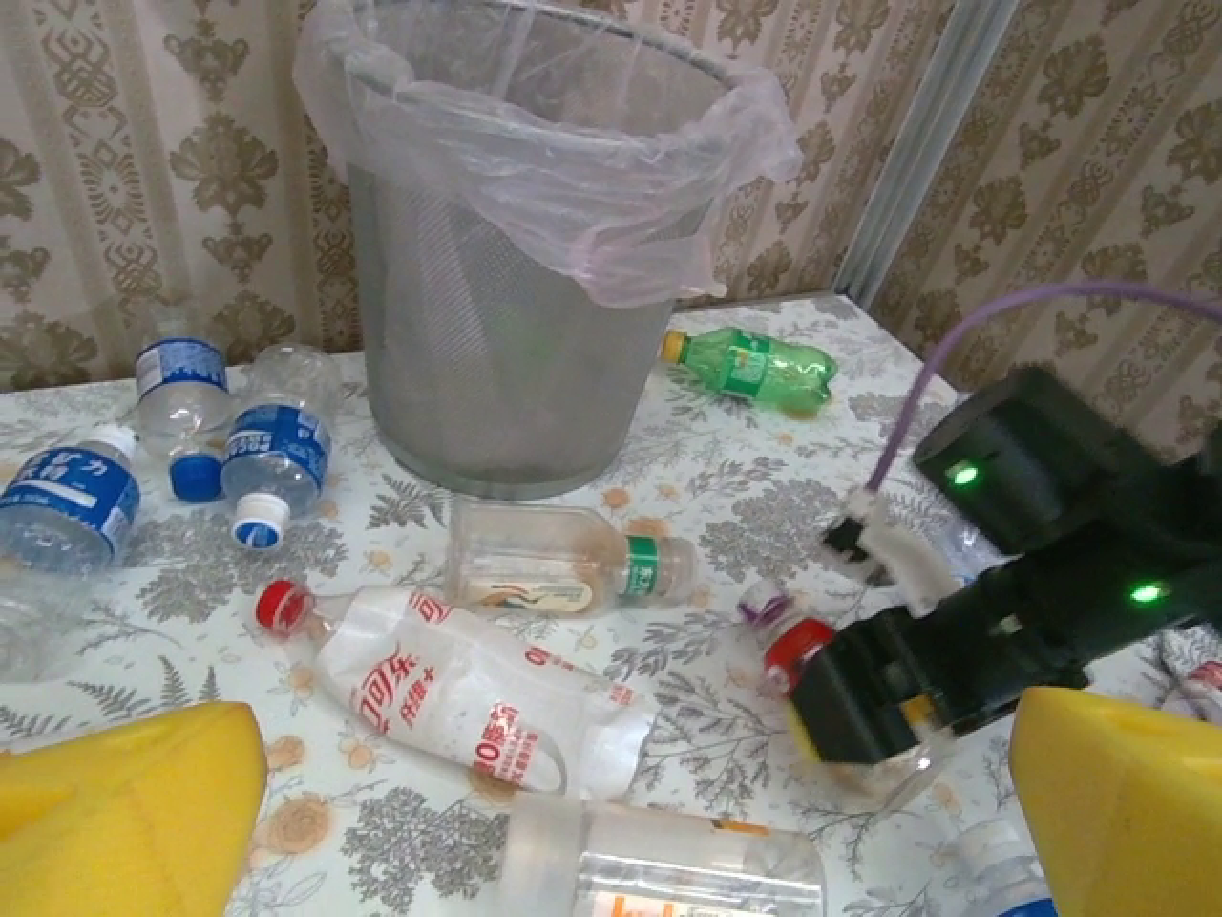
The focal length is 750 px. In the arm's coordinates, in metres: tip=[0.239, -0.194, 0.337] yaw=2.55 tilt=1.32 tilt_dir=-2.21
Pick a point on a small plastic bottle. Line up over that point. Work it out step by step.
Small plastic bottle: pixel (277, 449)
Spot straight below the gripper: below the picture
Gap right in the picture ≈ -0.169 m
Gap up in the picture ≈ 0.308 m
Picture right, in the arm's axes = (cos(yaw), sin(yaw)) = (cos(2.55), sin(2.55)) = (-0.830, 0.558)
Picture up, in the arm's axes = (-sin(yaw), cos(yaw)) = (-0.558, -0.830)
Move = gap right × picture right + gap up × picture up = -0.169 × (-0.830, 0.558) + 0.308 × (-0.558, -0.830) = (-0.032, -0.350) m
New position = tip + move = (0.239, -0.194) + (-0.032, -0.350) = (0.207, -0.544) m
Length of the move = √((-0.032)² + (-0.350)²) = 0.351 m
Lined up to begin with (within 0.02 m)? 0.351 ≥ 0.02, so no
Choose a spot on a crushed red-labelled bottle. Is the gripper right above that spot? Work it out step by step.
Crushed red-labelled bottle: pixel (430, 673)
Spot straight below the gripper: below the picture
Gap right in the picture ≈ -0.049 m
Gap up in the picture ≈ 0.179 m
Picture right, in the arm's axes = (cos(yaw), sin(yaw)) = (cos(2.55), sin(2.55)) = (-0.830, 0.558)
Picture up, in the arm's axes = (-sin(yaw), cos(yaw)) = (-0.558, -0.830)
Move = gap right × picture right + gap up × picture up = -0.049 × (-0.830, 0.558) + 0.179 × (-0.558, -0.830) = (-0.059, -0.176) m
New position = tip + move = (0.239, -0.194) + (-0.059, -0.176) = (0.180, -0.370) m
Length of the move = √((-0.059)² + (-0.176)²) = 0.186 m
Lined up (within 0.02 m)? 0.186 ≥ 0.02, so no
